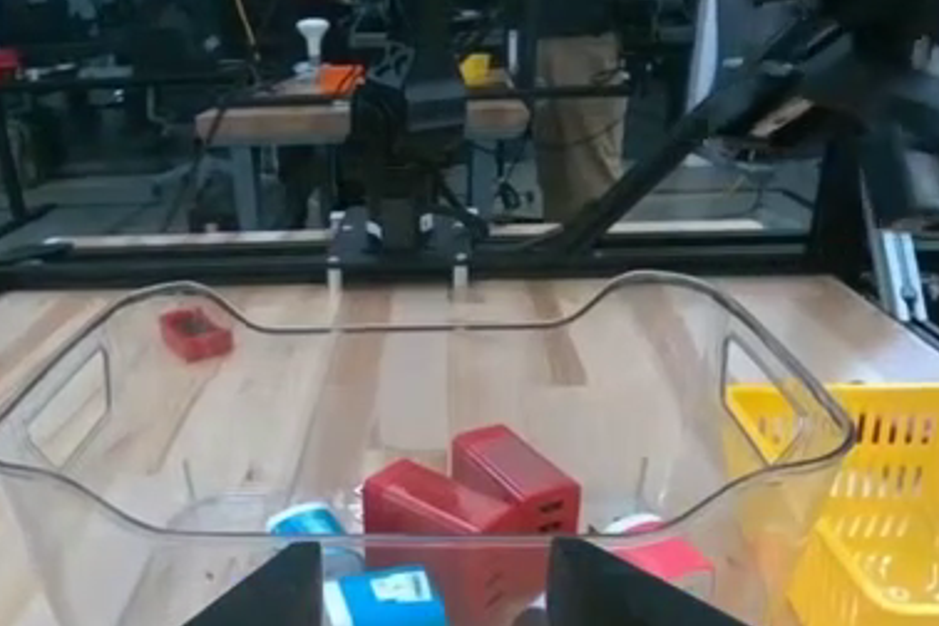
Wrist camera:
(1) in gripper frame, up/down to the white-and-blue cube at pixel column 378, row 604? Say it as you would aloud.
Solution: Down by seven centimetres
(2) pointing line of jaws within 4 centimetres of the red block at pixel column 418, row 503
Yes or no?
Solution: No
(3) Along the viewing direction, how far away is the red block at pixel column 418, row 503? Say it as you would aloud.
Solution: Thirty-one centimetres
